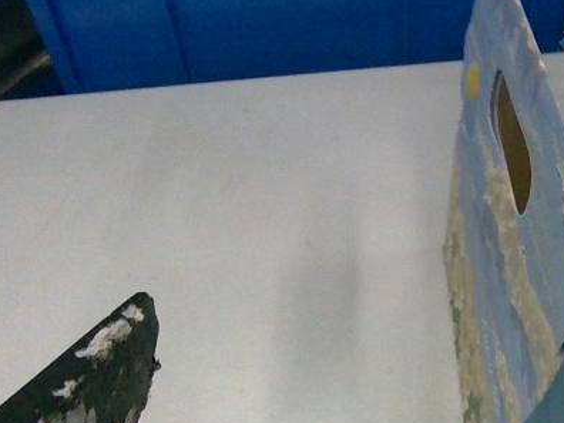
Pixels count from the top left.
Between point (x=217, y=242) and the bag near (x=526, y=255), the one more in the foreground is the bag near (x=526, y=255).
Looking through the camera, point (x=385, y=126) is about 36cm away.
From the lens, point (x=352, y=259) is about 29cm away.
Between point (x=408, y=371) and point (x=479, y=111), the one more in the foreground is point (x=479, y=111).
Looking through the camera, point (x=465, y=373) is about 22cm away.
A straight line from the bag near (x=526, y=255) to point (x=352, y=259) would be 16cm long.
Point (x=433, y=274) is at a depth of 28cm.
